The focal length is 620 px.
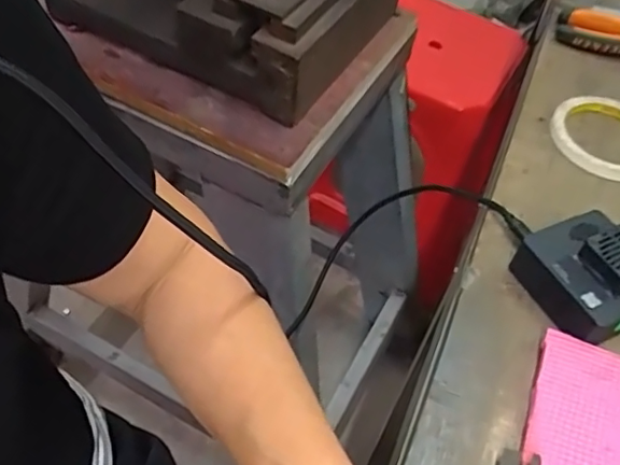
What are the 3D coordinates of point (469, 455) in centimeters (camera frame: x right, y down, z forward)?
(9.1, 12.7, 35.2)

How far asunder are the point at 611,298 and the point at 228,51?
36.2 centimetres

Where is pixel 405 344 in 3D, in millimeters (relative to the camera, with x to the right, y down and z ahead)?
(178, 210, 1153)

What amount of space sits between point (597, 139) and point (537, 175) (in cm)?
7.0

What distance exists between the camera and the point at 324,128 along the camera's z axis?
0.56 m

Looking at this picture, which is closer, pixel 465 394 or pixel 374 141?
pixel 465 394

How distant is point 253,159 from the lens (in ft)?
1.78

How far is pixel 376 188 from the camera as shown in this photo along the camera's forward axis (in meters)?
0.84

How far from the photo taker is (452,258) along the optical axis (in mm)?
963

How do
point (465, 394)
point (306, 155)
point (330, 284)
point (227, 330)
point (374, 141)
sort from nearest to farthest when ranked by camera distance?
point (227, 330), point (465, 394), point (306, 155), point (374, 141), point (330, 284)

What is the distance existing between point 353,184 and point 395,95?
142mm

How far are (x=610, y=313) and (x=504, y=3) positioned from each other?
1.41 m

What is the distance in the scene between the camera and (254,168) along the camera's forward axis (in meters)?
0.55

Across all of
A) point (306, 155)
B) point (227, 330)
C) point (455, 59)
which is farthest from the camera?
point (455, 59)

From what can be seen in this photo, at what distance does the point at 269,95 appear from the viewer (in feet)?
1.80

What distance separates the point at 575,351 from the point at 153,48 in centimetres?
44.2

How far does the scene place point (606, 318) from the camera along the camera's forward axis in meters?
0.38

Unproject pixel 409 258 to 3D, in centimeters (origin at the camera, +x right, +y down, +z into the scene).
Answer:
(16.1, 4.3, 100.2)

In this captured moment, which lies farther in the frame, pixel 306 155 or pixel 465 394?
pixel 306 155

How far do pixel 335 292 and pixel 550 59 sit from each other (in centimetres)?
71.0

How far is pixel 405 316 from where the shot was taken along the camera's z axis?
1124 mm

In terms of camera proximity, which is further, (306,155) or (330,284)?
(330,284)

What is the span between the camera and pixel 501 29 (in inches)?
40.75
